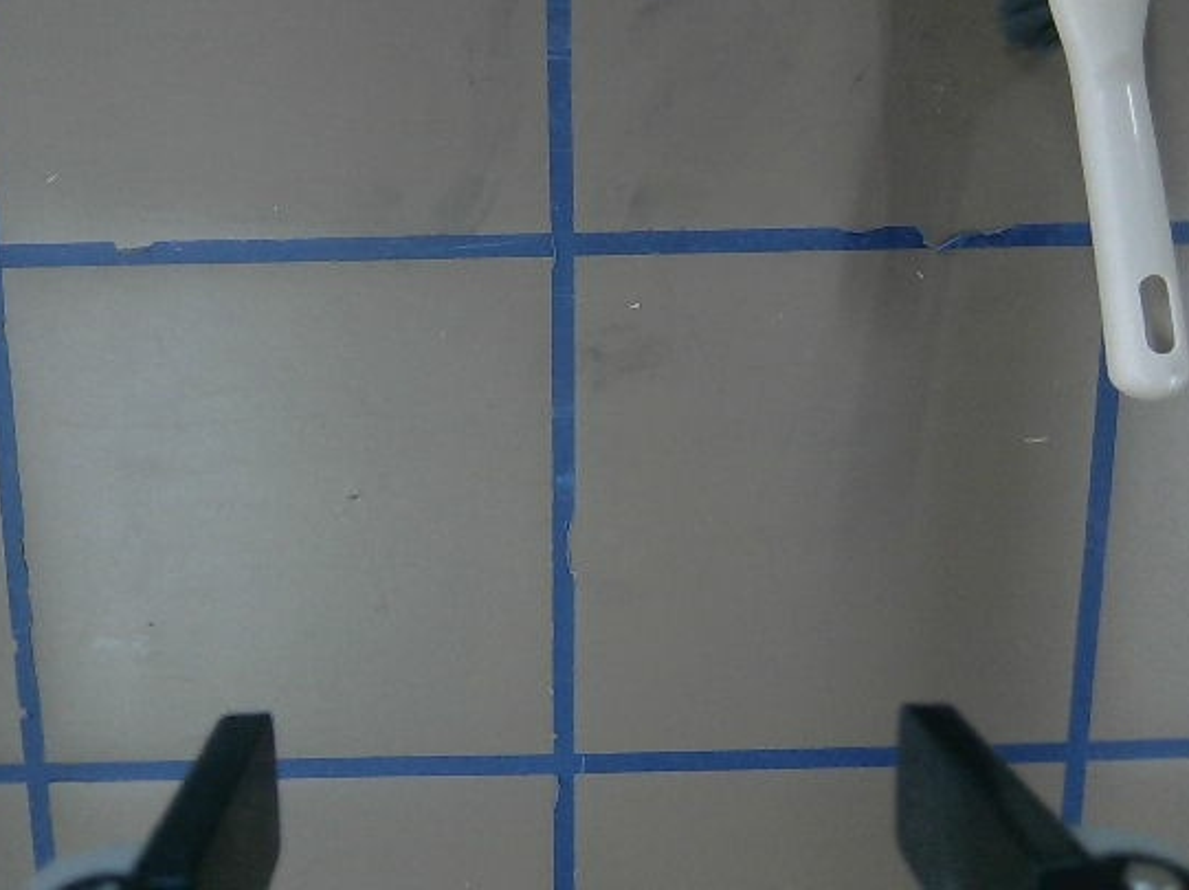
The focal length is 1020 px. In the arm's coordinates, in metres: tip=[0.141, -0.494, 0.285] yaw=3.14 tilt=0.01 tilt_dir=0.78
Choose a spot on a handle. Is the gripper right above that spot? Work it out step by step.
Handle: pixel (1139, 280)
Spot straight below the gripper: (539, 430)
Error right in the picture ≈ 0.211 m
Error up in the picture ≈ 0.063 m
Picture right, in the arm's axes = (cos(yaw), sin(yaw)) = (cos(3.14), sin(3.14)) = (-1.000, 0.002)
Picture up, in the arm's axes = (-sin(yaw), cos(yaw)) = (-0.002, -1.000)
Move = error right × picture right + error up × picture up = 0.211 × (-1.000, 0.002) + 0.063 × (-0.002, -1.000) = (-0.211, -0.063) m
Goal = tip + move = (0.141, -0.494) + (-0.211, -0.063) = (-0.070, -0.557) m
Length of the move = √((-0.211)² + (-0.063)²) = 0.220 m
Lined up (within 0.02 m)? 0.220 ≥ 0.02, so no
